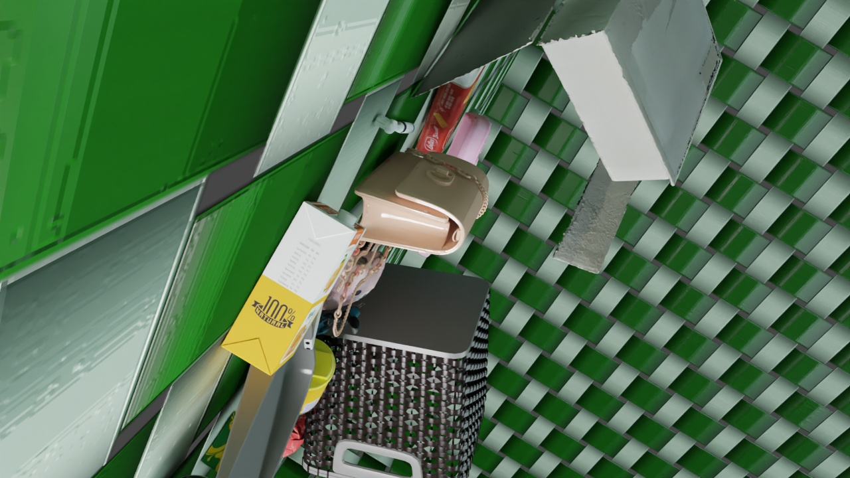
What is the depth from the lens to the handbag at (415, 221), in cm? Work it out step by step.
Edges: (479, 169), (335, 335)
Real size parallel to the image plane ≈ 23.9 cm
Size in the image = sqrt((479 - 335)^2 + (335 - 169)^2) = 220 px
Focal length ≈ 610 px
Depth = focal length * real size / size in the image = 610 * 23.9 / 220 = 66.3 cm
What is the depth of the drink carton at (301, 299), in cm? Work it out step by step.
Edges: (340, 210), (251, 366)
Real size parallel to the image plane ≈ 13.0 cm
Size in the image = sqrt((340 - 251)^2 + (366 - 210)^2) = 180 px
Depth = focal length * real size / size in the image = 610 * 13.0 / 180 = 44.1 cm
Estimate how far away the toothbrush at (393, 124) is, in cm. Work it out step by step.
Edges: (373, 120), (412, 131)
Real size parallel to the image plane ≈ 3.8 cm
Size in the image = sqrt((412 - 373)^2 + (131 - 120)^2) = 41 px
Depth = focal length * real size / size in the image = 610 * 3.8 / 41 = 56.5 cm
